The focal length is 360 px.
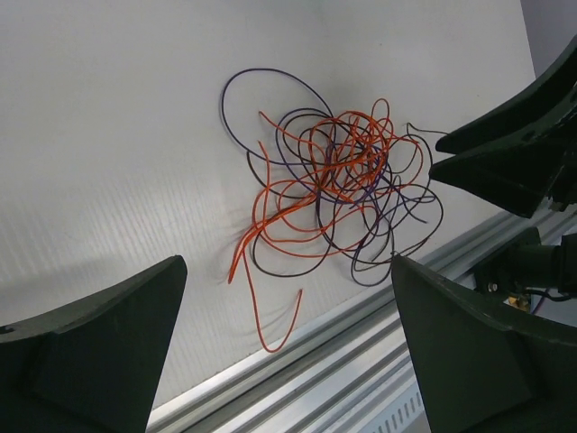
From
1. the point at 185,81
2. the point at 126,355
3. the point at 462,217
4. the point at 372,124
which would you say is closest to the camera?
the point at 126,355

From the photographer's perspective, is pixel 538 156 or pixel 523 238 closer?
pixel 538 156

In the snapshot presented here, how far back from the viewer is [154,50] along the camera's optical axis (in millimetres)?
268

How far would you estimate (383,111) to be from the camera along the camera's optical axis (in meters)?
0.399

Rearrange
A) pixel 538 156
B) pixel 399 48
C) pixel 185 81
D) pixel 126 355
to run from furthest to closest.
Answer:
pixel 399 48 > pixel 185 81 > pixel 538 156 > pixel 126 355

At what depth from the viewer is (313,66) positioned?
34.8 centimetres

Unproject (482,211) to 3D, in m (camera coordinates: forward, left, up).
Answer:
(0.510, -0.301, 0.028)

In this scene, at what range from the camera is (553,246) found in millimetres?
486

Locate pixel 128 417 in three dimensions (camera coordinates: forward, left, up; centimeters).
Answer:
(10.1, 4.3, -5.3)

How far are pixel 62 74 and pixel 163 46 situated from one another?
76 mm

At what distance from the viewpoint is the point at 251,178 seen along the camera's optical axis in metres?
0.308

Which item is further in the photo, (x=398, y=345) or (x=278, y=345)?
(x=398, y=345)

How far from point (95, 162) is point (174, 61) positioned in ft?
0.336

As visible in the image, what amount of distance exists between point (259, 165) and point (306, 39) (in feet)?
0.477

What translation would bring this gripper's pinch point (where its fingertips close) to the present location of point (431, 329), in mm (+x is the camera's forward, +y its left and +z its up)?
(-42, -48, -13)

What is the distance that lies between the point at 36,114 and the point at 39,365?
222 millimetres

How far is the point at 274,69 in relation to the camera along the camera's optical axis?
324mm

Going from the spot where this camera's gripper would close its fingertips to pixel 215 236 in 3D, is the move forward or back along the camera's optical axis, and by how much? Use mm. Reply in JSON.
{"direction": "forward", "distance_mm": 139}

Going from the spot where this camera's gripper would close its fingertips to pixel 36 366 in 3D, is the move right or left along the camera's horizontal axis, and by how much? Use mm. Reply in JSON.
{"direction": "left", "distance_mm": 43}

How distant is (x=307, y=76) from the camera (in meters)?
0.345

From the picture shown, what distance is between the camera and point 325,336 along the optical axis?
343mm

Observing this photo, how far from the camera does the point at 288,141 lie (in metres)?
0.329

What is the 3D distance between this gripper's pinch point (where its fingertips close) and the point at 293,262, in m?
0.178

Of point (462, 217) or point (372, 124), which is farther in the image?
point (462, 217)

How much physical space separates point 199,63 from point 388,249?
0.269 metres

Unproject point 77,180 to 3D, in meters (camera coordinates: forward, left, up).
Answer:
(0.239, 0.136, 0.034)

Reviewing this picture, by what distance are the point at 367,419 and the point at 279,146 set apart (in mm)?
293
